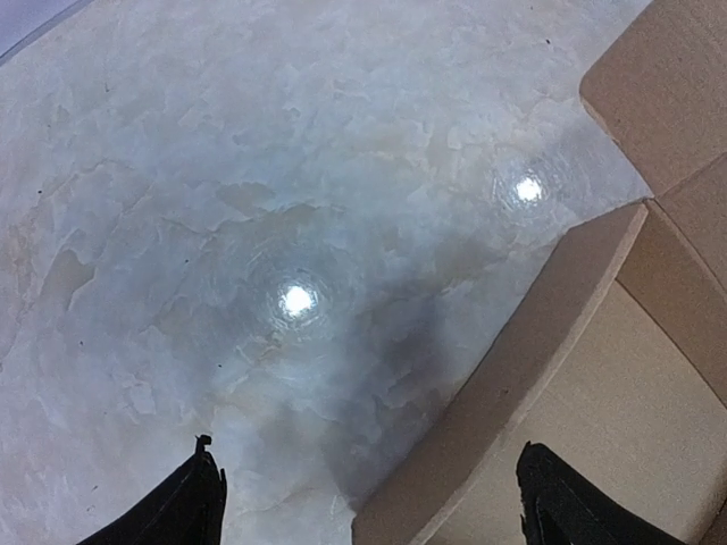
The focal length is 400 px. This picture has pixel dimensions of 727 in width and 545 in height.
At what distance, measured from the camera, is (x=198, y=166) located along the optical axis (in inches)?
7.31

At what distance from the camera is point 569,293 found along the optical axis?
141mm

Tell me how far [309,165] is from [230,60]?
8.1cm

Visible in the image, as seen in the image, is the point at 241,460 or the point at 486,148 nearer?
the point at 241,460

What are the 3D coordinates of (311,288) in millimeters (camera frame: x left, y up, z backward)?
(24, -7, -183)

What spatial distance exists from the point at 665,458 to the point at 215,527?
0.826 ft

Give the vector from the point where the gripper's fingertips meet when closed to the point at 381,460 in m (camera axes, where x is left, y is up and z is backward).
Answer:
(-0.007, -0.038, -0.082)

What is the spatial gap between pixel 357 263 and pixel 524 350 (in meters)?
0.084

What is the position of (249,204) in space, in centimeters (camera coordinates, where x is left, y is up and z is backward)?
(5.5, 3.3, -18.5)

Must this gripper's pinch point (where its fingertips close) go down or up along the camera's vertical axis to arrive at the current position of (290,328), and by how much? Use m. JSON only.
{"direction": "up", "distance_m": 0.025}

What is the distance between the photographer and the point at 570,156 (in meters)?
0.198

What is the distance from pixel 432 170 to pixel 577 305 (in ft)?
0.322

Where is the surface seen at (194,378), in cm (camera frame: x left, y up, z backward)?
(8.1, -5.0, -17.6)

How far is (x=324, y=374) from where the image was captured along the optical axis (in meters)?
0.179

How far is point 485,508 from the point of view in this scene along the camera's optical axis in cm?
17.6

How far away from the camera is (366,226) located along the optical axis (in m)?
0.187

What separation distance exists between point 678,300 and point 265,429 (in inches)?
8.48

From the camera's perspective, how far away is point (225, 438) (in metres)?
0.173

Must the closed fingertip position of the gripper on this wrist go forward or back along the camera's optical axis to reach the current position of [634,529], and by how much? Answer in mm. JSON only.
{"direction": "back", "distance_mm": 44}

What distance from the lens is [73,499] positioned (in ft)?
0.535

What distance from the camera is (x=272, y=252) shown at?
0.183 m

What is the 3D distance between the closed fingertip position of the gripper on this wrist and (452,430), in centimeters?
7.1

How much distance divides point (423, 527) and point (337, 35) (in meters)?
0.234
